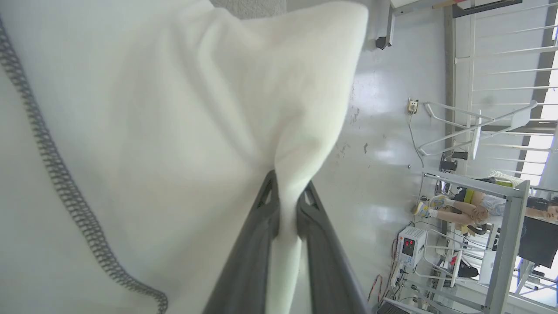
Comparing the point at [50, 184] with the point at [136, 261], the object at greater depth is the point at [136, 261].
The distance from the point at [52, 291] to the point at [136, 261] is 4.3 cm.
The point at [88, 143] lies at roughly 11.8 cm from the camera.
